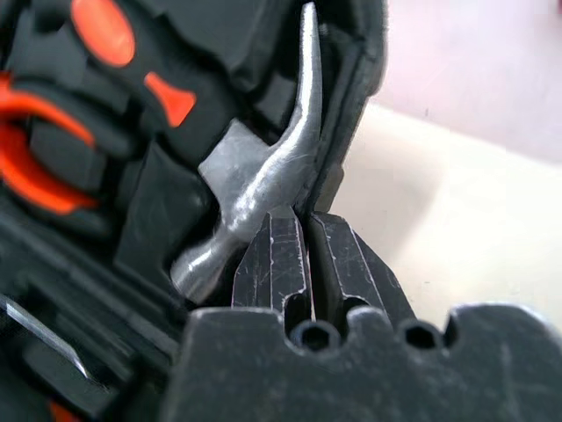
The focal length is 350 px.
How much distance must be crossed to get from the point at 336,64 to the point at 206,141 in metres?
0.05

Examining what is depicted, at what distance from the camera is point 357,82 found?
105 mm

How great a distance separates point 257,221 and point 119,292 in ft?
0.26

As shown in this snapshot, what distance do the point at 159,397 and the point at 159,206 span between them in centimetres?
7.7

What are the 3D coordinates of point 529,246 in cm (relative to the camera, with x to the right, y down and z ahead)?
(13.8, 2.1, 18.7)

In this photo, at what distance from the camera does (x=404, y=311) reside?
64mm

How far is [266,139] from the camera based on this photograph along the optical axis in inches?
4.74

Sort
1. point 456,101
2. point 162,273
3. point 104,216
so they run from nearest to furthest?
1. point 162,273
2. point 104,216
3. point 456,101

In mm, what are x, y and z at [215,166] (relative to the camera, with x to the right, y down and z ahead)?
(-21, -15, 121)

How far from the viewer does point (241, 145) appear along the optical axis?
118 mm

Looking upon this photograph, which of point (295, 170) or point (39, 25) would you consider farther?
point (39, 25)

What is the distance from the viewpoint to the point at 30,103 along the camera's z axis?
0.16 m

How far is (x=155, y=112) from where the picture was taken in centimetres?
13.9

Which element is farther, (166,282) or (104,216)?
(104,216)

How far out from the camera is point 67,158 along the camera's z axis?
16.1 cm

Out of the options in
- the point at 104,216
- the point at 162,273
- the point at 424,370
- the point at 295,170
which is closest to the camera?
the point at 424,370

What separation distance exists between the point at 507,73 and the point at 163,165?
285 millimetres

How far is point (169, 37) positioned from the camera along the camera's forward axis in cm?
13.1

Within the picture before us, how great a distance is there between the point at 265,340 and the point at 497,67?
0.32m

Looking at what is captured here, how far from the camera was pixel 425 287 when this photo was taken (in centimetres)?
17.6

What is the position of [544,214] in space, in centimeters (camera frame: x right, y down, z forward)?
(15.4, 0.3, 19.8)

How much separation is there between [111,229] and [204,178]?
6.6 centimetres

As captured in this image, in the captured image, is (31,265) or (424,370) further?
(31,265)
